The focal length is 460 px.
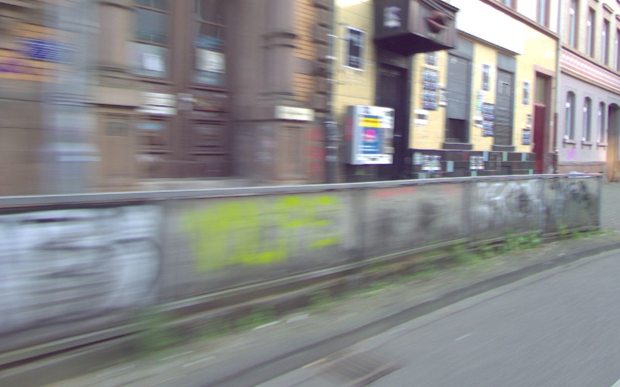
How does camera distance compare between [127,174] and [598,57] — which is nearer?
[127,174]

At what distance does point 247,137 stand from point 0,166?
3.41 meters

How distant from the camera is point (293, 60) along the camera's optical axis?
6.84 meters

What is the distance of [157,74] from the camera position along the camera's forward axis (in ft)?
21.0

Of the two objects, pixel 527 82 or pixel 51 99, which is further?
pixel 527 82

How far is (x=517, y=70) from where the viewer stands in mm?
13413

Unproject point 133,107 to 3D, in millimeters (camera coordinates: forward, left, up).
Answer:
(6080, 2377, 1107)

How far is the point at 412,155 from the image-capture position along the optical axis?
1002 centimetres

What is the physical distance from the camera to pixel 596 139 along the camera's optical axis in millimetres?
19158

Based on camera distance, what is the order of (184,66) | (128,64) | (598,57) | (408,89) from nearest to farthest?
(128,64) < (184,66) < (408,89) < (598,57)

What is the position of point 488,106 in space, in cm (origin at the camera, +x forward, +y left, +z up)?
(1237, -483, 228)

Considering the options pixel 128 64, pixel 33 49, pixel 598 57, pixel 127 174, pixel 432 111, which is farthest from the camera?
pixel 598 57

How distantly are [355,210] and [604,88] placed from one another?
20.2 m

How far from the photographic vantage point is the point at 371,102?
898 cm

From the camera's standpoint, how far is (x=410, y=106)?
32.3 feet

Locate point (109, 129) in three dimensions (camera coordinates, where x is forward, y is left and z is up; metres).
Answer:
(5.05, 2.23, 0.69)

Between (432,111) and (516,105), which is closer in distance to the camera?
(432,111)

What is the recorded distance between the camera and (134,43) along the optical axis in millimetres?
6152

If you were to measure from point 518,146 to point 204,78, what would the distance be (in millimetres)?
10626

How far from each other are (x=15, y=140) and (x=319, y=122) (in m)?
4.47

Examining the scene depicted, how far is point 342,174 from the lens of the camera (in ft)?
26.5

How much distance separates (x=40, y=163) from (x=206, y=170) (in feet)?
8.40

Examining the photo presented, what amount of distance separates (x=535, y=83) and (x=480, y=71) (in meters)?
3.71
